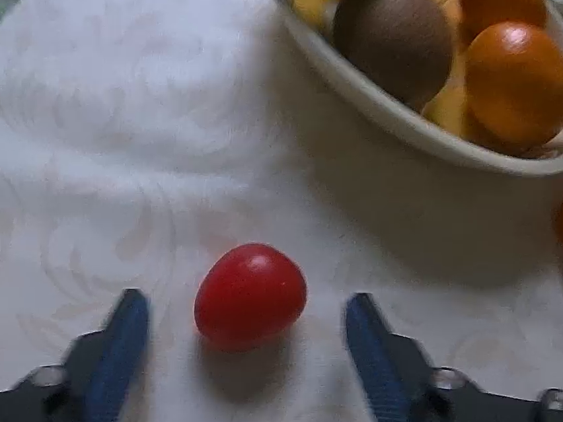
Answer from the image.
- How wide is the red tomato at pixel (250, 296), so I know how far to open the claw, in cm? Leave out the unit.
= 3.6
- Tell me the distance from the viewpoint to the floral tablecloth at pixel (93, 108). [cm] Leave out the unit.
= 15.5
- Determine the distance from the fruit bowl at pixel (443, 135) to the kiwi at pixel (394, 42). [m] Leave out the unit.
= 0.038
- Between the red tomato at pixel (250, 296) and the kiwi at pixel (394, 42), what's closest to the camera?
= red tomato
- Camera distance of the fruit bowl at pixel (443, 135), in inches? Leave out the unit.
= 5.0
